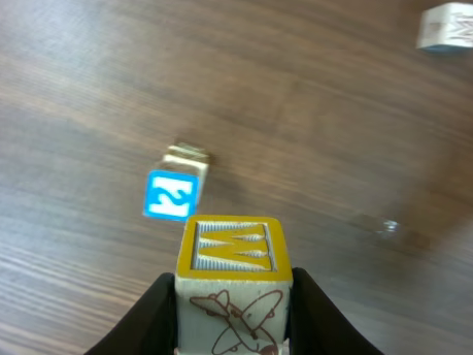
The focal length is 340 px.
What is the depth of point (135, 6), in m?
0.261
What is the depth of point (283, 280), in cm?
8.4
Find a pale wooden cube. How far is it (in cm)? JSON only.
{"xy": [233, 279], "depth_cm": 8.4}
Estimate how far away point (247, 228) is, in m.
0.104
